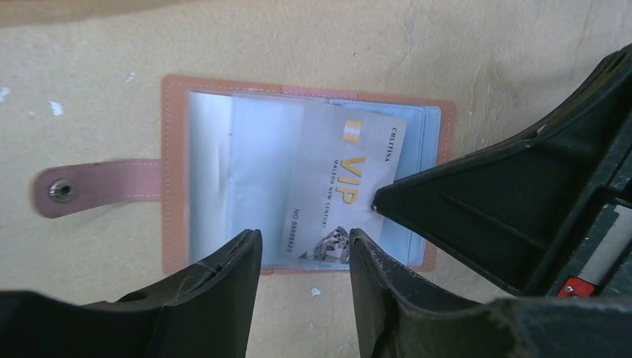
left or right the pale VIP credit card seen at [352, 139] - right
estimated depth of the pale VIP credit card seen at [352, 139] - 17.9 cm
axial distance tip to the card holder seen at [189, 186] - 3.1 cm
